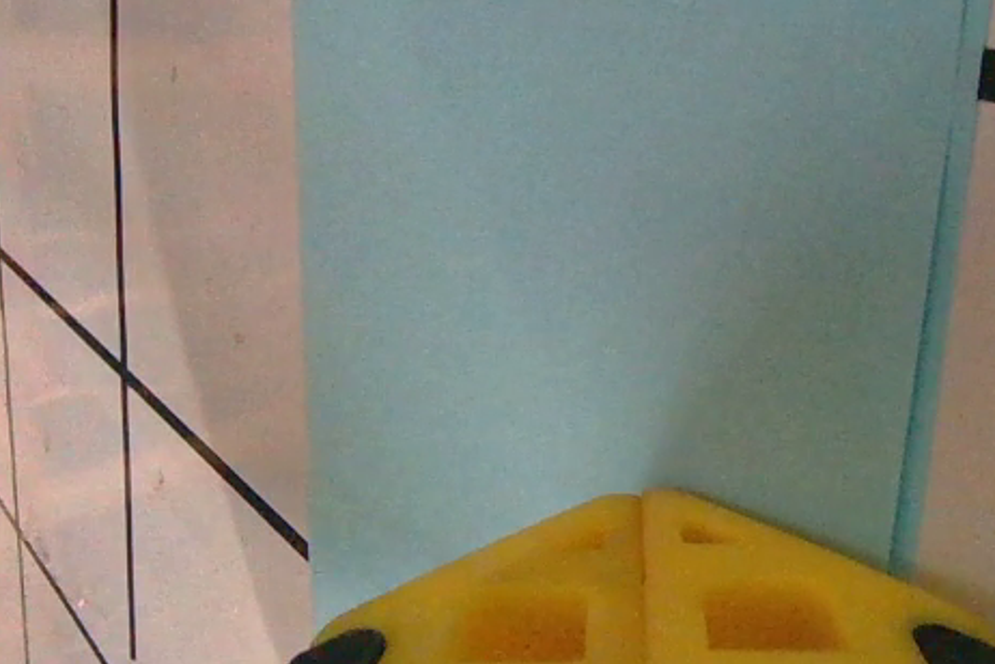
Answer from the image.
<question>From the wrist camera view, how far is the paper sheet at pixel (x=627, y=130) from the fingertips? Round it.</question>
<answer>Approx. 5 cm</answer>
